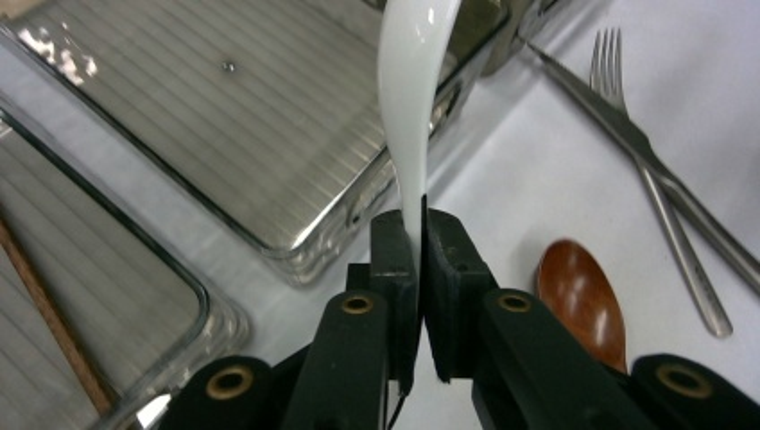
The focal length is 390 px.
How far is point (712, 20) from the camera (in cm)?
29.6
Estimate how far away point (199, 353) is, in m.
0.183
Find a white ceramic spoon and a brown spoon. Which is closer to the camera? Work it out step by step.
White ceramic spoon: pixel (418, 20), depth ≈ 7.9 cm
Brown spoon: pixel (576, 292), depth ≈ 19.2 cm
Depths: 7.9 < 19.2
Closer to the camera: white ceramic spoon
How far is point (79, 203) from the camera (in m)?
0.202
